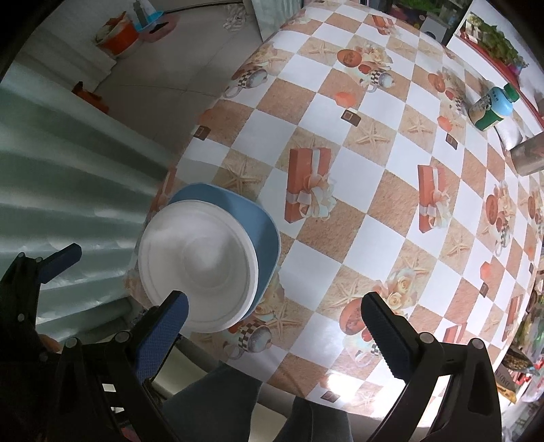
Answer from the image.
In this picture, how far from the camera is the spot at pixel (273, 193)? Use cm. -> The camera is 22.6 centimeters from the spot at pixel (273, 193).
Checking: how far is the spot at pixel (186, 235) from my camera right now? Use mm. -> Around 218 millimeters.
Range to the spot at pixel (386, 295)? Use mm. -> Roughly 207 millimeters from the viewpoint.
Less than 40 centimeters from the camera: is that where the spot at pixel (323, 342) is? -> yes
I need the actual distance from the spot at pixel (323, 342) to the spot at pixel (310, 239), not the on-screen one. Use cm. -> Straight line: 12.1 centimeters.
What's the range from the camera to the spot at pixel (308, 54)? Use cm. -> Looks like 23.0 centimeters.
